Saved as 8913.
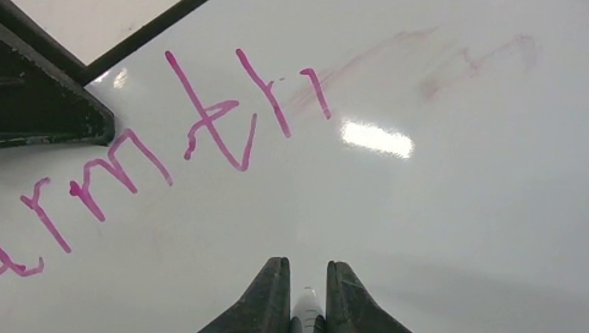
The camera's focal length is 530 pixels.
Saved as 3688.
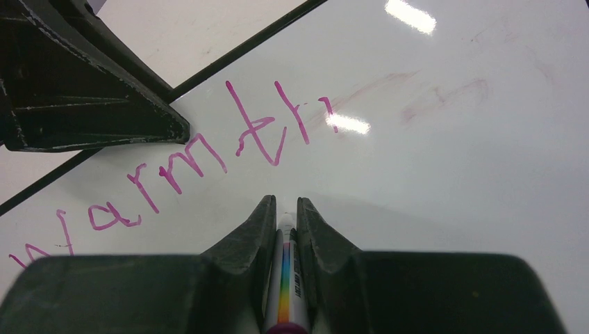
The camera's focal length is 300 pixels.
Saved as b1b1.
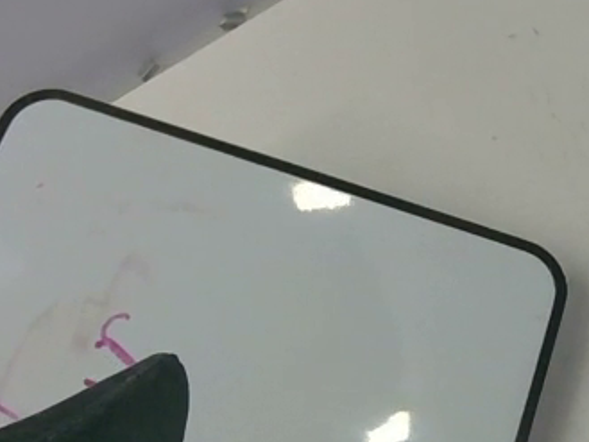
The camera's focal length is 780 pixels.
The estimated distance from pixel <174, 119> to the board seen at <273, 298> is 34.1cm.
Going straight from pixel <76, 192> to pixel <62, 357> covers 8.2cm.
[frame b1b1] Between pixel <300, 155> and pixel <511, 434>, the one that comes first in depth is pixel <511, 434>.
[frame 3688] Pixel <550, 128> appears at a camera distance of 17.2cm.
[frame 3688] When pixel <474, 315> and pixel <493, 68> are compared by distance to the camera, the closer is pixel <474, 315>.
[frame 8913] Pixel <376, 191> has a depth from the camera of 22.2cm.
